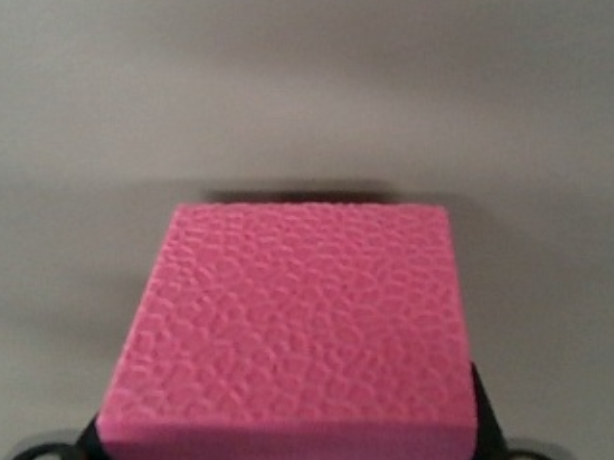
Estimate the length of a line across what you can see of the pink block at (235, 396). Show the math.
Physical size ≈ 5.6 cm
Opposite edges: (106, 396), (472, 396)
Size in the image = 472 − 106 = 366 px
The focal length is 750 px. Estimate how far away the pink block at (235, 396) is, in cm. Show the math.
Distance from the camera = focal length × physical size ÷ size in the image = 750 × 5.6 ÷ 366 = 11.5 cm
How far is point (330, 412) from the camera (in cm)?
11.1
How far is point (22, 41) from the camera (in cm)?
16.4
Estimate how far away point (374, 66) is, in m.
0.168
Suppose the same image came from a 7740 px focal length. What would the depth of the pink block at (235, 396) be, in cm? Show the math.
Distance from the camera = focal length × physical size ÷ size in the image = 7740 × 5.6 ÷ 366 = 118.4 cm
